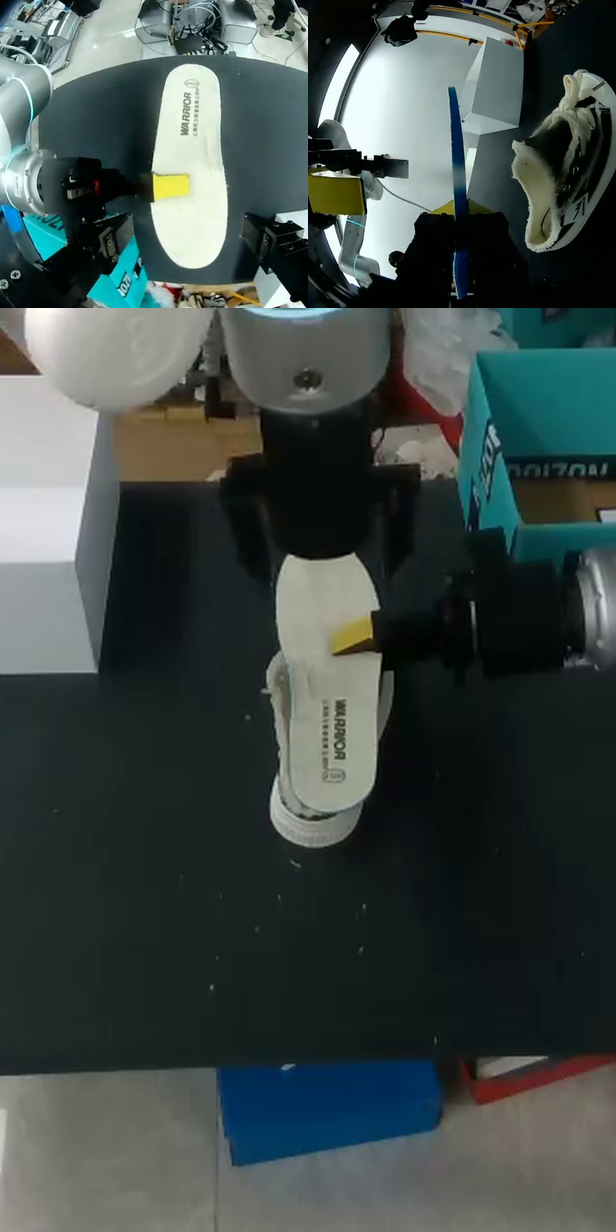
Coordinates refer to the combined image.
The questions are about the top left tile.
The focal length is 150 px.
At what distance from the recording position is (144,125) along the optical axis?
0.343 meters

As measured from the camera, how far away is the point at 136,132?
0.350 m

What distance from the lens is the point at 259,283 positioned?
0.839 ft

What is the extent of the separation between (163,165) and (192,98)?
8.2 cm

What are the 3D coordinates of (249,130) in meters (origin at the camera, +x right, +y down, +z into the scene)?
(0.199, -0.053, 0.277)

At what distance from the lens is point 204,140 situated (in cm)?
15.4

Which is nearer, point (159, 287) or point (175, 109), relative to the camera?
point (175, 109)

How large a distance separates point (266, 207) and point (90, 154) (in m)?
0.480

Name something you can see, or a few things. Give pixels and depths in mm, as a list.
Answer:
- insole (190, 159): 155 mm

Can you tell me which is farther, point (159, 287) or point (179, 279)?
point (159, 287)

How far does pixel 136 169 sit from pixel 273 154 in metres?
0.322

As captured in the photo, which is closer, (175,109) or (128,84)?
(175,109)

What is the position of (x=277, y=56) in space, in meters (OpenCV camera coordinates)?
(0.924, -0.837, 0.740)

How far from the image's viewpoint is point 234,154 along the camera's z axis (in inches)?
11.52

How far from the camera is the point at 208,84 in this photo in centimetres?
15.8

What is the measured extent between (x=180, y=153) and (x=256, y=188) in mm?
252

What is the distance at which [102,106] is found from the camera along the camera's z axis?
0.372m

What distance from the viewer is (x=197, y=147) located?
0.155 meters
